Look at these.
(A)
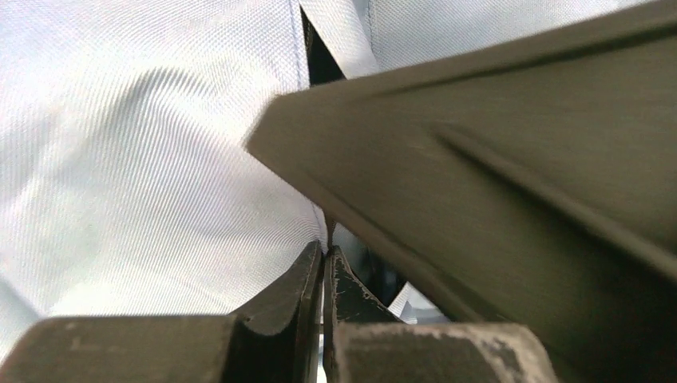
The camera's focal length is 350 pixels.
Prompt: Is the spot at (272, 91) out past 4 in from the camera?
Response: Yes.

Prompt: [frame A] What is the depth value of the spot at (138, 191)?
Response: About 6.2 in.

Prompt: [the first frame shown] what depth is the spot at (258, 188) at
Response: About 6.5 in.

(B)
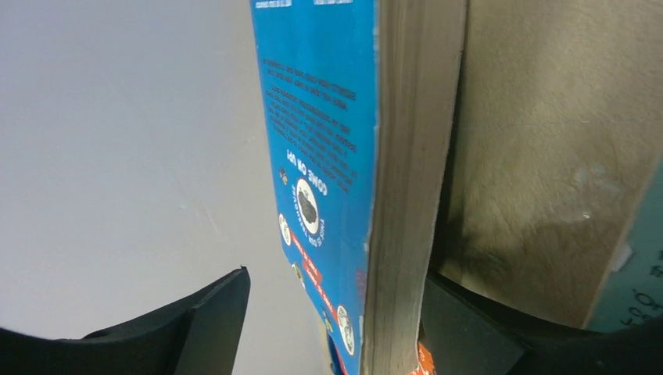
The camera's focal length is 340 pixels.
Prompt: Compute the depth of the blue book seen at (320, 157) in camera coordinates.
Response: About 4.8 in.

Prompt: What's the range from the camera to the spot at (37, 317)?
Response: About 10.7 in.

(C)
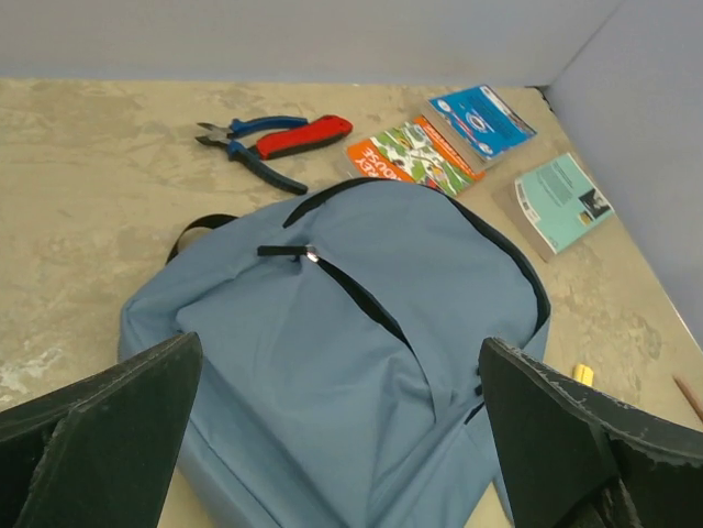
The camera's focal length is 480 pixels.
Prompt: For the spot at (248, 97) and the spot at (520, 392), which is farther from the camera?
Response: The spot at (248, 97).

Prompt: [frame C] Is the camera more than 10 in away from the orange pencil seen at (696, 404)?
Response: Yes.

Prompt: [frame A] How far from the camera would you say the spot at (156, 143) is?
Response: About 6.0 in.

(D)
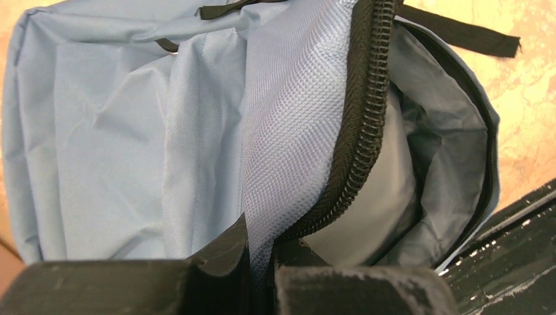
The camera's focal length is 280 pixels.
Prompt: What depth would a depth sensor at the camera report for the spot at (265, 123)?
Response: About 3.7 in.

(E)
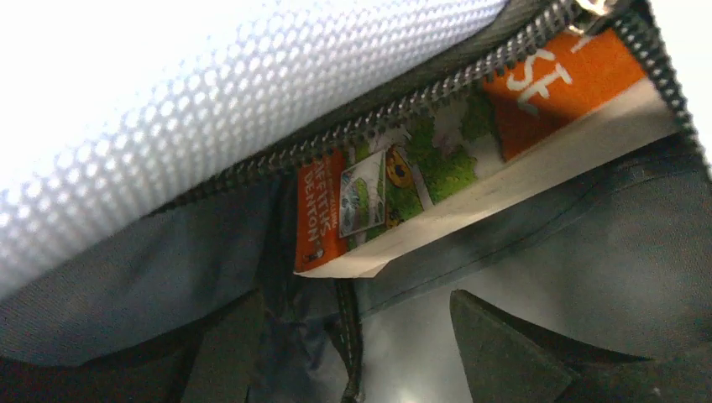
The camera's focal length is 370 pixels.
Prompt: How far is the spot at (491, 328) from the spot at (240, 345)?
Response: About 3.0 in.

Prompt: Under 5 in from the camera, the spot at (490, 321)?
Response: Yes.

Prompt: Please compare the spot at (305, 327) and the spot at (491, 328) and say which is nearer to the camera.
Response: The spot at (491, 328).

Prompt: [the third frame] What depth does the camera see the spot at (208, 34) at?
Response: About 23.1 in.

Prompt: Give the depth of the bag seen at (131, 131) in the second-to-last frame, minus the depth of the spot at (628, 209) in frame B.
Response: 7.4 in.

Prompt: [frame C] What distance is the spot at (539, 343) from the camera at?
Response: About 19.8 in.

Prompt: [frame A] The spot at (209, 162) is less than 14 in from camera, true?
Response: Yes.

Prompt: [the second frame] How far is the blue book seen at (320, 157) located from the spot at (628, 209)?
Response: About 3.5 in.

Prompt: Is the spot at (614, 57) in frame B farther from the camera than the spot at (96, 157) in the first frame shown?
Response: No.

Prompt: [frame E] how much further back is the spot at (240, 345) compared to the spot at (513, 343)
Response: About 1.1 in.

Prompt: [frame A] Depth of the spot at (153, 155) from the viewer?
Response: About 6.0 in.

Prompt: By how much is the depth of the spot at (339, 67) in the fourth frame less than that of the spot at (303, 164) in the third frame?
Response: 21.3 in.

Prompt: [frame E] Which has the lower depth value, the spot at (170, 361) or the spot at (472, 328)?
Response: The spot at (170, 361).

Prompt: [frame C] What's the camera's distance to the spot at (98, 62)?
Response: About 22.3 in.

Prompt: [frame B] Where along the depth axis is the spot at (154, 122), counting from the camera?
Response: About 8.6 in.

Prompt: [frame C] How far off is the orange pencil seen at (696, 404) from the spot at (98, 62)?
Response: About 36.2 in.

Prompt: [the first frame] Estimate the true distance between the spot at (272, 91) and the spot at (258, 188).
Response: About 1.8 in.

